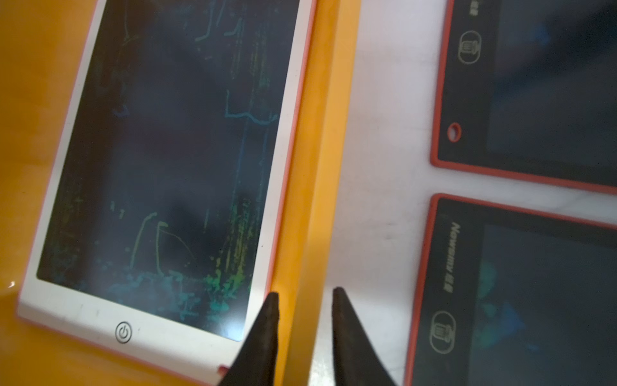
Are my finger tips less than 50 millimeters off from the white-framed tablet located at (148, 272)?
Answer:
No
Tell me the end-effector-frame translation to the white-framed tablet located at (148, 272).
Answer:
Left 101 millimeters, then down 23 millimeters, then forward 39 millimeters
